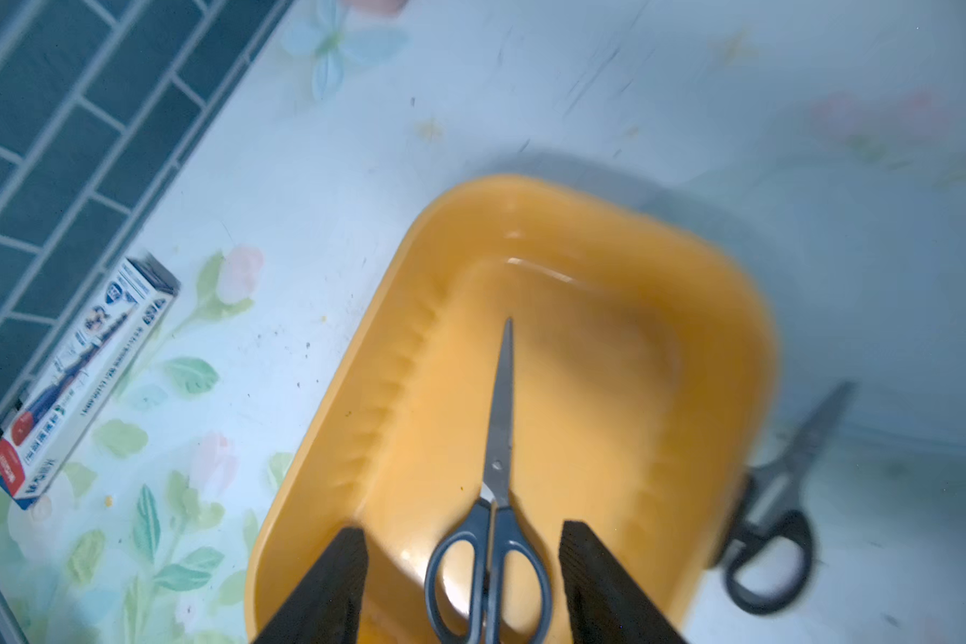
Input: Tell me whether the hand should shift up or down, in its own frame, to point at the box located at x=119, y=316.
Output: In gripper coordinates, the vertical direction toward the box located at x=119, y=316 is down.
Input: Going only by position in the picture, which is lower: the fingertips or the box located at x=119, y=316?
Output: The fingertips are lower in the picture.
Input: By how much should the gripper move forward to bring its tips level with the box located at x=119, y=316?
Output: Looks like 183 millimetres.
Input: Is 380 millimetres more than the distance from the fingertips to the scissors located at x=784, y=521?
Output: Yes
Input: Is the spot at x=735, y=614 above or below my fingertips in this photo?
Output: In the photo, the spot at x=735, y=614 is below the fingertips.
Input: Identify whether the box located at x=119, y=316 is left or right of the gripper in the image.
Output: The box located at x=119, y=316? left.
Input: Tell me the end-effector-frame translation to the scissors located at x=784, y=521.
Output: You'd move 162 millimetres right, 70 millimetres down and 58 millimetres forward.
